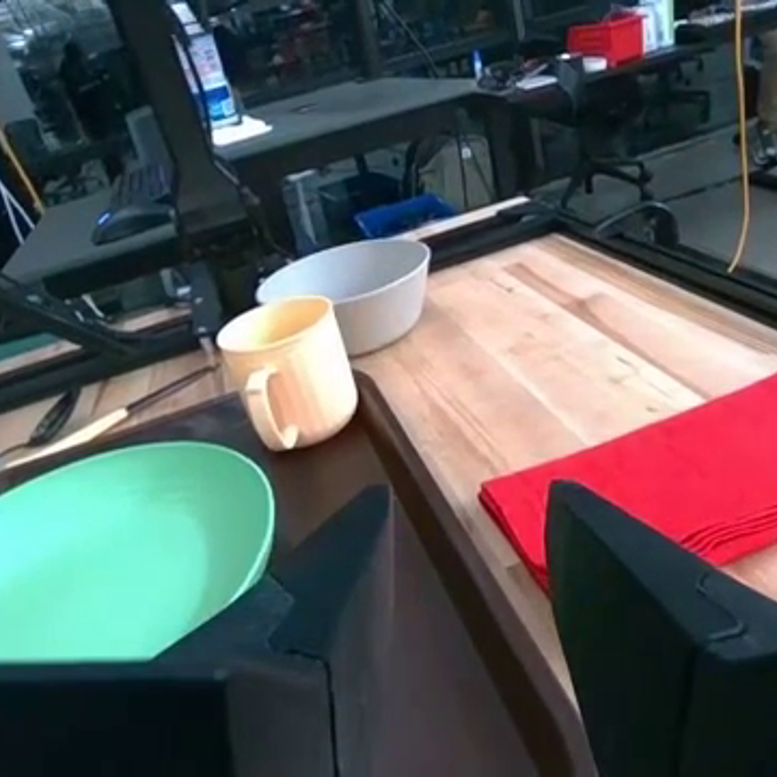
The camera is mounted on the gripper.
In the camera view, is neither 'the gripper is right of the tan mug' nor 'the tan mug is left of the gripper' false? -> Yes.
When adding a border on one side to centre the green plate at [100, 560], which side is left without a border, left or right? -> Right.
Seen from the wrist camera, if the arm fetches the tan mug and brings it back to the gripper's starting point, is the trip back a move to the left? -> No.
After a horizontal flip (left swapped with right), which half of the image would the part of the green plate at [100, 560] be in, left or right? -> Right.
